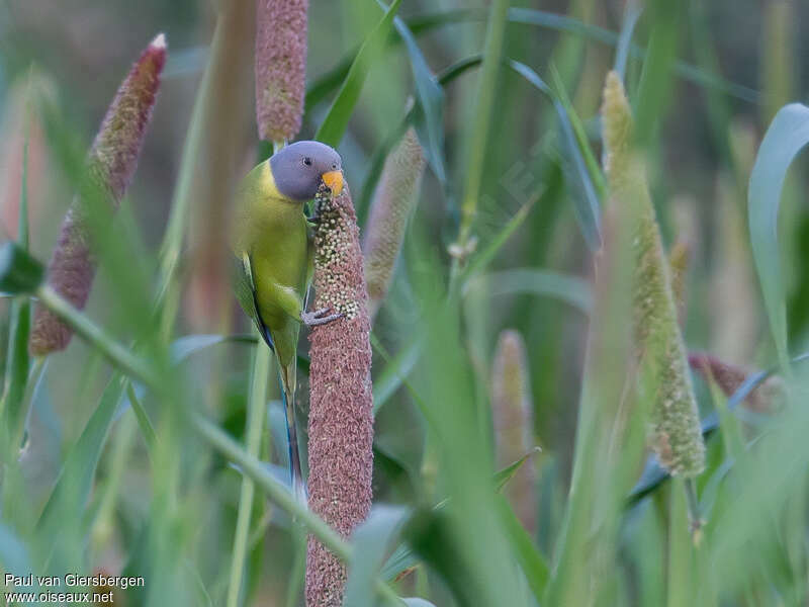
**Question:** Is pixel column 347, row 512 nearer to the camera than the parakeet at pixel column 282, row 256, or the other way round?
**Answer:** pixel column 347, row 512

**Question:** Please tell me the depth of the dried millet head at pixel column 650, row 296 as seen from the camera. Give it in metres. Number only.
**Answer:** 0.84

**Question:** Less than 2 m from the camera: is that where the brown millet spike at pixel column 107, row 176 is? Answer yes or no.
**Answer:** Yes.

